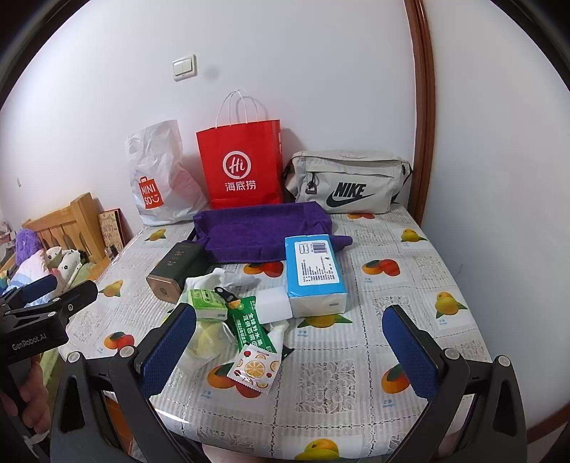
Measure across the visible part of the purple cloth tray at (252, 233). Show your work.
Physical span: about 34.6 cm
Edges: (196, 240), (332, 226)
Span in the image = sqrt((332 - 196)^2 + (240 - 226)^2) = 137 px
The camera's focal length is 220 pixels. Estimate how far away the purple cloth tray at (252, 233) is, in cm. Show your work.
Distance = focal length * physical span / span in the image = 220 * 34.6 / 137 = 55.6 cm
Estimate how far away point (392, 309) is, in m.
0.098
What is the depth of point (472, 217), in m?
0.441
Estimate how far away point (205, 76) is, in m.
0.534
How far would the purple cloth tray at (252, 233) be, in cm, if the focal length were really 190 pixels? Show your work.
Distance = focal length * physical span / span in the image = 190 * 34.6 / 137 = 48.0 cm
